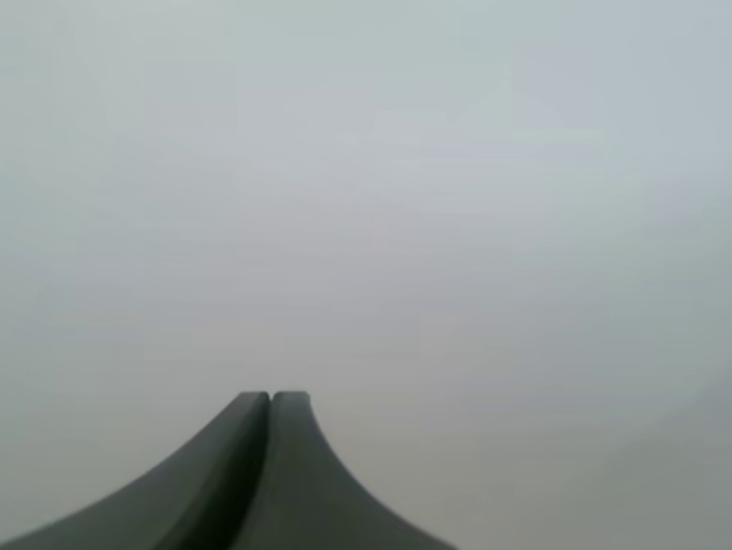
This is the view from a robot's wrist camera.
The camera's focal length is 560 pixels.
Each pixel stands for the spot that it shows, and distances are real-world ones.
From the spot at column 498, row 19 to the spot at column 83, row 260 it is 44.9 cm.
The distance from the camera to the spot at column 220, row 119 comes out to 51.3 cm.
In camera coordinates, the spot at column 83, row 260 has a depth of 49.6 cm.
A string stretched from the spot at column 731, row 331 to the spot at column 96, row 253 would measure 60.1 cm.
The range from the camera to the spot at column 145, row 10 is 51.2 cm.
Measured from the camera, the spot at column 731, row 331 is 54.5 cm away.
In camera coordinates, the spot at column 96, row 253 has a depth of 49.8 cm.
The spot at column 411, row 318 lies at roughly 52.4 cm from the camera.
